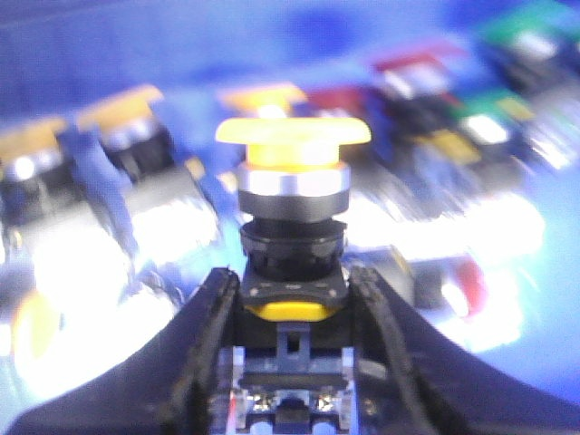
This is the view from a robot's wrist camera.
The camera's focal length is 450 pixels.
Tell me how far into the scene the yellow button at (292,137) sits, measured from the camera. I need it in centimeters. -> Approx. 9.9 cm.
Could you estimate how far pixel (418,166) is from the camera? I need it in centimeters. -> Approx. 21.6 cm.
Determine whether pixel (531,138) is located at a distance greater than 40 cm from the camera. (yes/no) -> No.
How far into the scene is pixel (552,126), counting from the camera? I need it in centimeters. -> Approx. 21.9 cm.
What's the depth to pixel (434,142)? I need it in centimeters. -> Approx. 21.7 cm.
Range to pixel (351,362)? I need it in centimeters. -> Approx. 7.2 cm.
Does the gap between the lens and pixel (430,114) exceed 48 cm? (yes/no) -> No.
